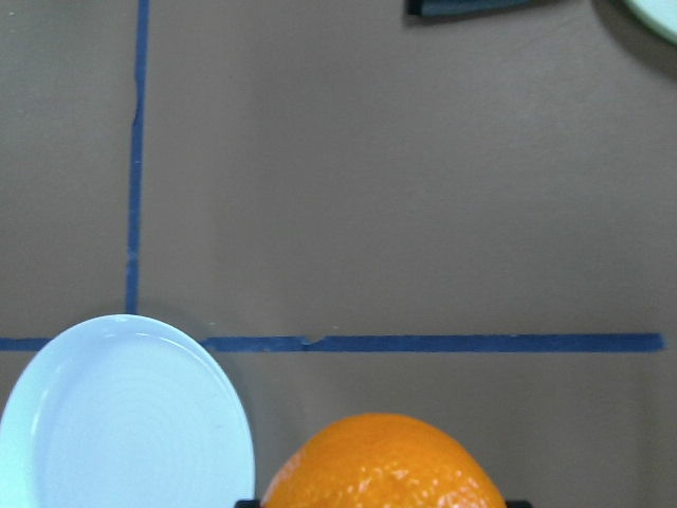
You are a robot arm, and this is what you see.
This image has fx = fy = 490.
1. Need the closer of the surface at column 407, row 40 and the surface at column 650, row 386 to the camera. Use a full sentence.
Looking at the surface at column 407, row 40 and the surface at column 650, row 386, the camera sits closer to the surface at column 650, row 386.
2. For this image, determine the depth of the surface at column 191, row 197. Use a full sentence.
From the viewpoint of this photo, the surface at column 191, row 197 is 34.2 cm away.
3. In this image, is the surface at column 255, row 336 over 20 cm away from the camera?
Yes
